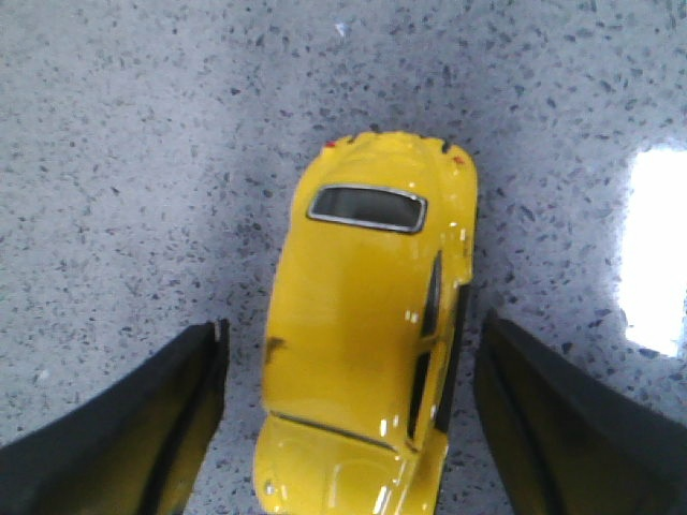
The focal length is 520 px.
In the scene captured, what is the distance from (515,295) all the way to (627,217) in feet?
0.106

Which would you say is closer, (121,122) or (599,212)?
(599,212)

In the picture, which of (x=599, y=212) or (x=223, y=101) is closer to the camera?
(x=599, y=212)

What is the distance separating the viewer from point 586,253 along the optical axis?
0.428ft

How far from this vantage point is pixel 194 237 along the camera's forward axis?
166 millimetres

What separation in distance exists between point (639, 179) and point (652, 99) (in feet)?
0.063

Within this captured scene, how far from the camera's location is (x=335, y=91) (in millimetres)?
151

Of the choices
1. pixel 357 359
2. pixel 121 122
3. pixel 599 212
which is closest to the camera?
pixel 357 359

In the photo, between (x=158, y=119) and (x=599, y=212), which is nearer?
(x=599, y=212)

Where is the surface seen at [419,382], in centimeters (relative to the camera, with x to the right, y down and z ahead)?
(1.6, 3.2, 11.3)

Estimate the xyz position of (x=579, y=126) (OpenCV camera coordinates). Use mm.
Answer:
(58, -27, 131)

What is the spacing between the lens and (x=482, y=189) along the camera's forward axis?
0.454 feet

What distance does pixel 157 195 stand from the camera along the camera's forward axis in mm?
171

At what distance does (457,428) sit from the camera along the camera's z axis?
141mm

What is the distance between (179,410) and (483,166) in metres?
0.093

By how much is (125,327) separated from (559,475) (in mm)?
141

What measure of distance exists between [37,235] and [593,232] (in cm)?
17.9

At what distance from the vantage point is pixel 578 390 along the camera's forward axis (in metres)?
0.081

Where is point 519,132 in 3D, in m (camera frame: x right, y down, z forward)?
(0.045, -0.026, 0.135)

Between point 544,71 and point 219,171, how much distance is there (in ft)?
0.317

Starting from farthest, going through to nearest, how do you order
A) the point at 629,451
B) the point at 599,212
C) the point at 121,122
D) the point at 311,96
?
1. the point at 121,122
2. the point at 311,96
3. the point at 599,212
4. the point at 629,451

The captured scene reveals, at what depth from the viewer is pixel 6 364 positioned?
19.2cm

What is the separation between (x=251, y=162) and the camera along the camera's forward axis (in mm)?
160
